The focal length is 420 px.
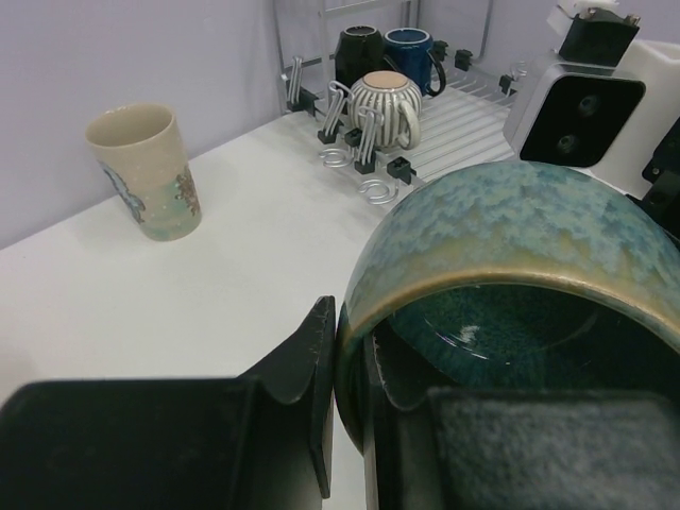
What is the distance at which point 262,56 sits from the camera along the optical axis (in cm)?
64.0

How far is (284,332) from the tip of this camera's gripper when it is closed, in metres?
0.277

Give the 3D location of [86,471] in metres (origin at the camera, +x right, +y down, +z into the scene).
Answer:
(-0.019, 0.016, 0.030)

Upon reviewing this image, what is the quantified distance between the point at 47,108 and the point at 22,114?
25 mm

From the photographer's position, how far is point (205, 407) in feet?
0.108

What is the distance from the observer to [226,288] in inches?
17.90

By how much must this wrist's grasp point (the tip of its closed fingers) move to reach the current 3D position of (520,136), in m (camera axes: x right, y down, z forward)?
(0.078, -0.073, 0.037)

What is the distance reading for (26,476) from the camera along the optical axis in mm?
30

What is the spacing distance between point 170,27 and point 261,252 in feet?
1.030

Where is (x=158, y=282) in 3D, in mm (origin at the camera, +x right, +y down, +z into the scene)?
(-210, 30, 464)

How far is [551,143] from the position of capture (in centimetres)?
18.2

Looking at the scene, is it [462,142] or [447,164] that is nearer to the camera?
[447,164]

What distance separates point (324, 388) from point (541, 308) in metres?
0.114

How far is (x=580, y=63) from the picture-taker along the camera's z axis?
16.7 cm

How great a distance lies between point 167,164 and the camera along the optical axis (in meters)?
0.445

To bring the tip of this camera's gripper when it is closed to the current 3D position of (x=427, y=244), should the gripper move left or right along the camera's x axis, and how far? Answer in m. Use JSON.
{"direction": "right", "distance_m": 0.019}

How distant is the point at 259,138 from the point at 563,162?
556 millimetres

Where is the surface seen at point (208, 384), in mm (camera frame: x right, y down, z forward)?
(-11, 11, 35)

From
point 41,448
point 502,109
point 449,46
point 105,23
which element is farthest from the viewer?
point 449,46

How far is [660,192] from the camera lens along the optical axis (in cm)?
16.9

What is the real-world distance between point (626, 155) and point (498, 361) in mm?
108

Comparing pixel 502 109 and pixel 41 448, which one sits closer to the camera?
pixel 41 448

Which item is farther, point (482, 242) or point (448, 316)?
point (448, 316)

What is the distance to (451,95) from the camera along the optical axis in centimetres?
74.6

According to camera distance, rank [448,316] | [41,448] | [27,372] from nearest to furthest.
[41,448] < [448,316] < [27,372]

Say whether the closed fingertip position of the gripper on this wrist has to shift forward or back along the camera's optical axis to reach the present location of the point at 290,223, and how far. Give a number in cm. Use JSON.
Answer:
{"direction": "forward", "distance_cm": 37.5}

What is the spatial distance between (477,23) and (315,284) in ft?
1.871
